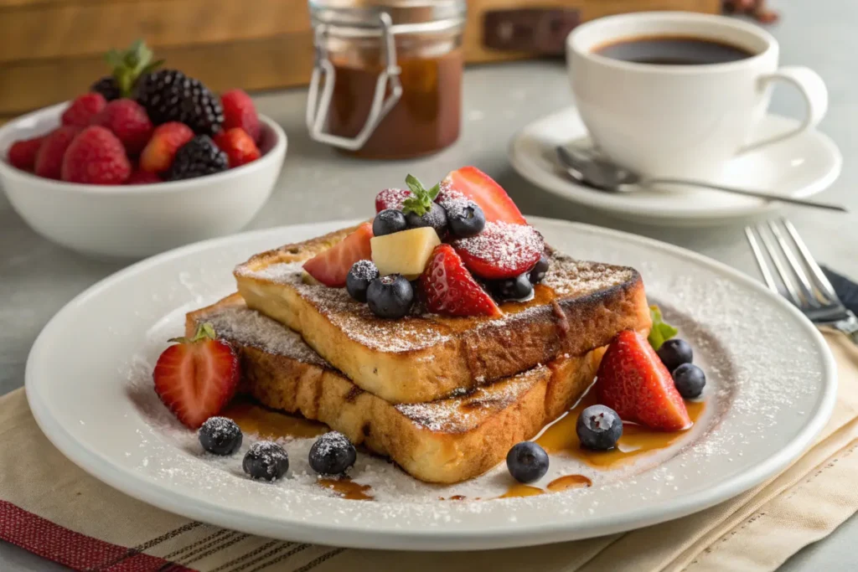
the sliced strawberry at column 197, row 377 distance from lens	473 millimetres
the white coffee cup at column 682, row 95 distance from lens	624 millimetres
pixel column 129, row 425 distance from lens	452 millimetres
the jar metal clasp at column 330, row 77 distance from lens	689 millimetres
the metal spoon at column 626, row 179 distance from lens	647 millimetres
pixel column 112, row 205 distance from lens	563 millimetres
